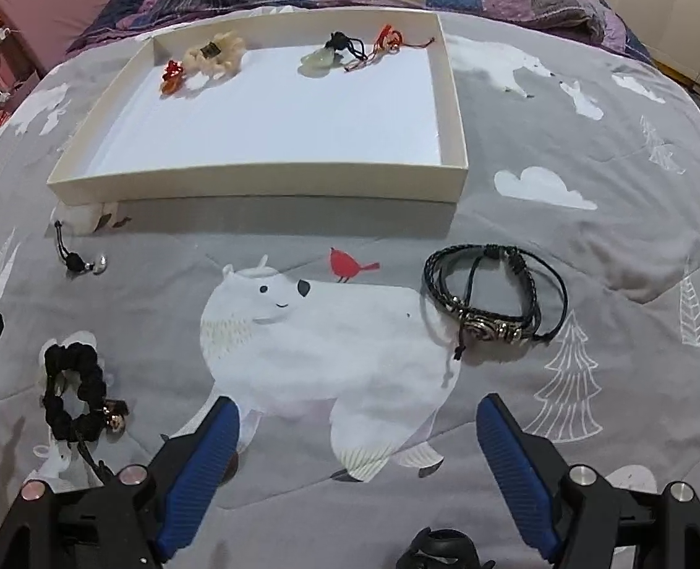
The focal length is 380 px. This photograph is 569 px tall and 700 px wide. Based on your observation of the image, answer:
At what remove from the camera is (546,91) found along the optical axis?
0.295m

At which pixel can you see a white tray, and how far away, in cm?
(262,183), 23.7 cm

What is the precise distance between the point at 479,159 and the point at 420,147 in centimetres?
4.4

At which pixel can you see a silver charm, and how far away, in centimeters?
(76, 260), 23.3 centimeters

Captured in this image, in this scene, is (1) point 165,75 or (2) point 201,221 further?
(1) point 165,75

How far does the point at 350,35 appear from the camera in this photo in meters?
0.335

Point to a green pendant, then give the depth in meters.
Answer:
(320,59), 0.311 meters

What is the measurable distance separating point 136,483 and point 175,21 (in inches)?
56.25

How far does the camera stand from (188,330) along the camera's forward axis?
0.210 meters

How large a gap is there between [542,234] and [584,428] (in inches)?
4.97

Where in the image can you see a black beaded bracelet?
[76,391]

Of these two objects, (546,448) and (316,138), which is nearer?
(546,448)

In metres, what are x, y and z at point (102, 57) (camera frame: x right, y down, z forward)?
(-0.363, -0.336, 0.399)

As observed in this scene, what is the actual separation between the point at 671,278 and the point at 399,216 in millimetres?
210

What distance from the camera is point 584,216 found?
232 mm

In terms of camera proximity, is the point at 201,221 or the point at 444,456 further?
the point at 201,221

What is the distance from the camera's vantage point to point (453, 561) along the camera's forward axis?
0.126 m

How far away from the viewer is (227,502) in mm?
167

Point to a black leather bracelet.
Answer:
(490, 292)

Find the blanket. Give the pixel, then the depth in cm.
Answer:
(570, 186), 24.5 cm

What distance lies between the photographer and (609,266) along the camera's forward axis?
21.4 centimetres

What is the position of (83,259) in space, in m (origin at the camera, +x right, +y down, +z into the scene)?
(-0.204, -0.021, 0.240)

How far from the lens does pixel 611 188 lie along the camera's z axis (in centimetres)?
24.3
